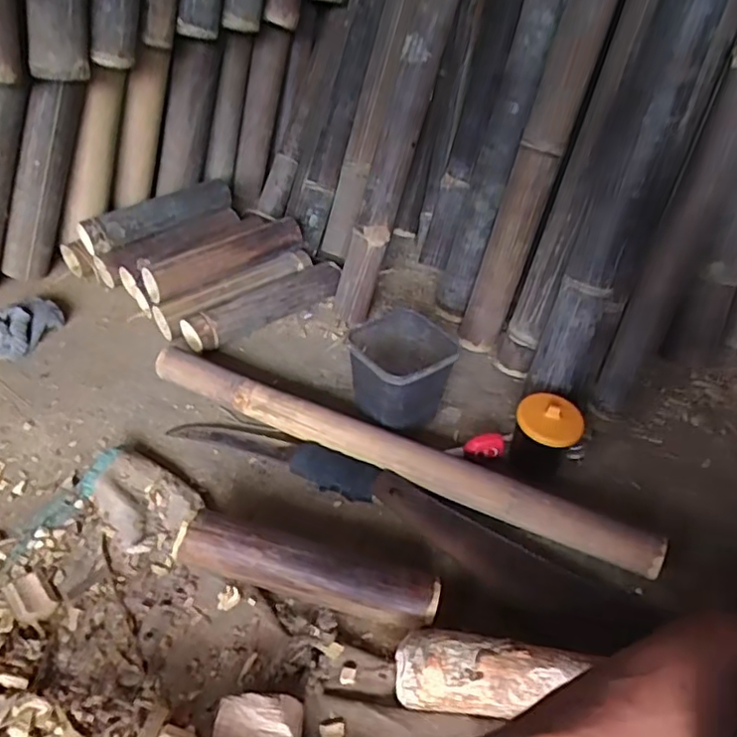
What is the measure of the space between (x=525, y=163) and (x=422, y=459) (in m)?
0.421

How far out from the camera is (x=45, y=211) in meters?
0.951

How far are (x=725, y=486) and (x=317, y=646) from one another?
557mm

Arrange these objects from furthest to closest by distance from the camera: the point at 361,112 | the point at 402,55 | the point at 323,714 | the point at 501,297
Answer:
the point at 361,112 → the point at 501,297 → the point at 402,55 → the point at 323,714

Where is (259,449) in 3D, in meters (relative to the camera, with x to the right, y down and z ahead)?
(-0.135, 0.101, 0.762)

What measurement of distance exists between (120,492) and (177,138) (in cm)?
67.3

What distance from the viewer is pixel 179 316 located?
2.882 ft

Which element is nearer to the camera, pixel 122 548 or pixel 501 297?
pixel 122 548

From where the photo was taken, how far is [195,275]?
912 millimetres

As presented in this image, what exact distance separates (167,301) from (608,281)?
60.2 centimetres

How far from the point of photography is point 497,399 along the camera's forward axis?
879mm

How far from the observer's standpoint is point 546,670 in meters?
0.525

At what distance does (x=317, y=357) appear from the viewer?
0.914 metres

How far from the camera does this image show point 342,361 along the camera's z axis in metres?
0.897

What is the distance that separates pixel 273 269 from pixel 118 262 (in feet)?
0.806

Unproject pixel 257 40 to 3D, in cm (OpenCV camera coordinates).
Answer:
(-19.3, -57.1, 106.8)

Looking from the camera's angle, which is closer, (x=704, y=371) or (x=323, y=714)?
(x=323, y=714)

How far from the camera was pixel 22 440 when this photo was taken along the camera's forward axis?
766mm

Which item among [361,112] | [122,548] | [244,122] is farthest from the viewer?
[244,122]

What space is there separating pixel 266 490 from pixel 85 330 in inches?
16.49

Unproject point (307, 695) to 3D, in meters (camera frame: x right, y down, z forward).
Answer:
(-0.055, 0.293, 0.548)

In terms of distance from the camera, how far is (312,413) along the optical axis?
763 millimetres
